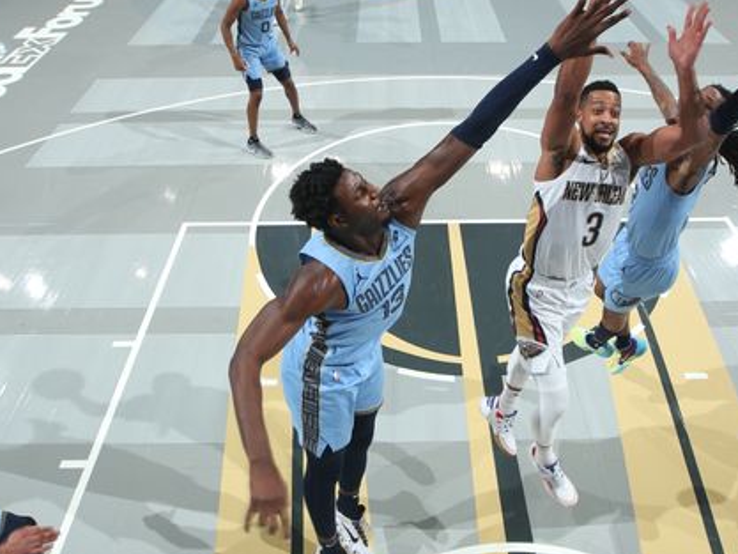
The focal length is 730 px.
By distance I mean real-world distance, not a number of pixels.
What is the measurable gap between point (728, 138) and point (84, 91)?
7135 mm

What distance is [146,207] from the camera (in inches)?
257

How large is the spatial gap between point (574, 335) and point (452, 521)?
1570 mm

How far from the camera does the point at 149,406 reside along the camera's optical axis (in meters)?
4.67

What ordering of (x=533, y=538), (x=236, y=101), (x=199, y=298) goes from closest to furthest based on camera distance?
(x=533, y=538) → (x=199, y=298) → (x=236, y=101)

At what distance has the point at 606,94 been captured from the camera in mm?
3416

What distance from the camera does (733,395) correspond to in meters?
4.58

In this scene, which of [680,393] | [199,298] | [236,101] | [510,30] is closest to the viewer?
[680,393]

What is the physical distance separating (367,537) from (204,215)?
3.43 metres

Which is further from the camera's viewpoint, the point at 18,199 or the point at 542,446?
the point at 18,199

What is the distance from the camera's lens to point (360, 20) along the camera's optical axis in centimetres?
1048

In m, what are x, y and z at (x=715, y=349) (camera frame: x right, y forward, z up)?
(2.35, 4.92, -0.49)

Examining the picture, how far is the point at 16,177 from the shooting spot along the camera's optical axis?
7.00 meters

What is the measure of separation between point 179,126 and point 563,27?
598cm

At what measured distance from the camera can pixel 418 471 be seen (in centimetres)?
421

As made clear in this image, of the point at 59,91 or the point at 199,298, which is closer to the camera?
the point at 199,298

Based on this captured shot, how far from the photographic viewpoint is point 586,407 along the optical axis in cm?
456

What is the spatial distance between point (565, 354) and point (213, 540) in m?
2.49

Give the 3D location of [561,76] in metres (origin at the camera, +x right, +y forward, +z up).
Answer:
(0.82, 3.05, 0.85)

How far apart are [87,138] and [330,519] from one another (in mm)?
5618

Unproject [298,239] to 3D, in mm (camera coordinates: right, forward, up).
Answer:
(-570, 6011, 312)

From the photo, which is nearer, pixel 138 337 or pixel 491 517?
pixel 491 517

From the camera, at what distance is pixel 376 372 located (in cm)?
305
